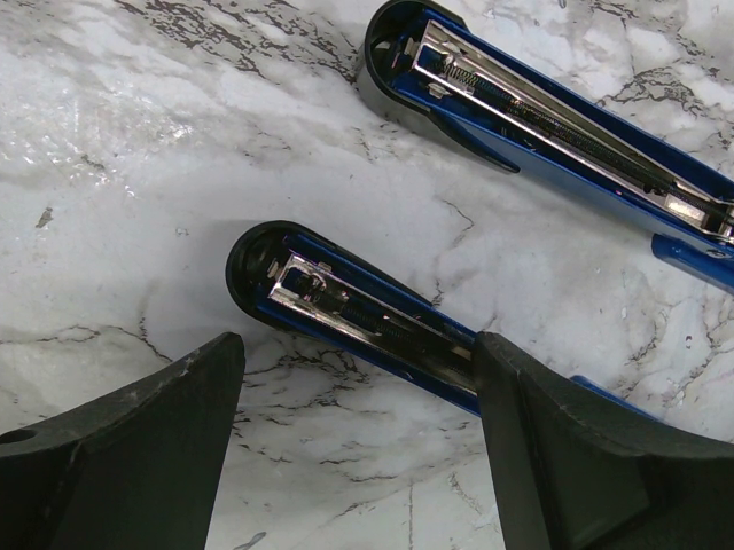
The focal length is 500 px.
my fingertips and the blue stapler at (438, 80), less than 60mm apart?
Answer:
no
